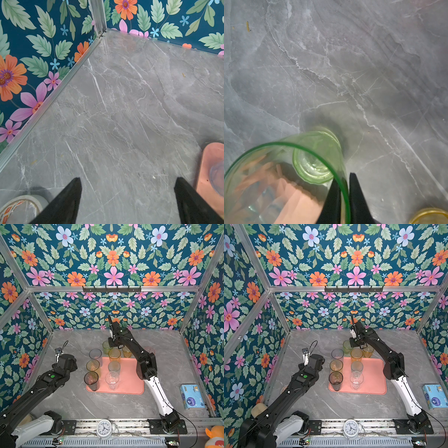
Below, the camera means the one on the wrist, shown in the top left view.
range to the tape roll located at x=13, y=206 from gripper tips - 26.6 cm
